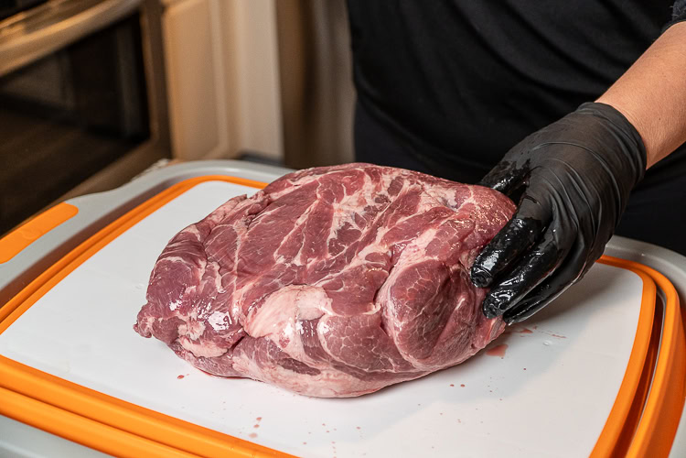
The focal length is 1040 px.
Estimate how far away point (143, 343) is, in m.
0.76
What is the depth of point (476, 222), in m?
0.74
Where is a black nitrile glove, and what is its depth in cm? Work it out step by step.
Position in the image: (557, 208)
Edges: (495, 316), (614, 109)
Apparent size = sqrt((614 - 495)**2 + (316 - 109)**2) = 239 px
Actual size ~ 17.1 cm
Distance from the camera = focal length * actual size / apparent size = 1040 * 17.1 / 239 = 74.4 cm
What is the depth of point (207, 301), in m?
0.72
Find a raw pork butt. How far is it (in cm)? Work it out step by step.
Position in the image: (328, 279)
Edges: (139, 312), (509, 216)
Apparent size = sqrt((509 - 139)**2 + (312 - 216)**2) = 382 px
Actual size ~ 26.8 cm
Distance from the camera = focal length * actual size / apparent size = 1040 * 26.8 / 382 = 73.0 cm
